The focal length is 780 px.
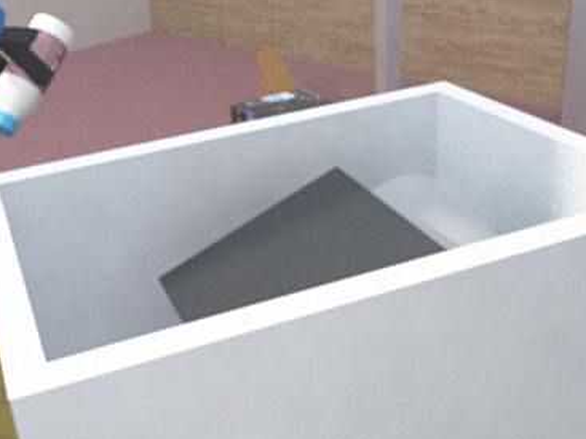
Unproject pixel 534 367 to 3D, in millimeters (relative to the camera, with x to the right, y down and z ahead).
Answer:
(100, 62, 342)

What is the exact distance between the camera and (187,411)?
0.894 feet

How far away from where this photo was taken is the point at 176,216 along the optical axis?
452 millimetres

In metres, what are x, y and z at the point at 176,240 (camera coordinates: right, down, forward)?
(-0.069, 0.012, 0.458)

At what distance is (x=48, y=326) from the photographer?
44.4cm

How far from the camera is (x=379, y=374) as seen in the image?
30.5 cm

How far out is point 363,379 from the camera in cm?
30.2

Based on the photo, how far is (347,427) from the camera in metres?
0.309

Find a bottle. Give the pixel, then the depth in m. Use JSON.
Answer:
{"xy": [19, 85], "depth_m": 0.686}

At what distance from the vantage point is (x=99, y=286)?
1.470ft

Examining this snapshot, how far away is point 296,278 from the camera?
368 mm
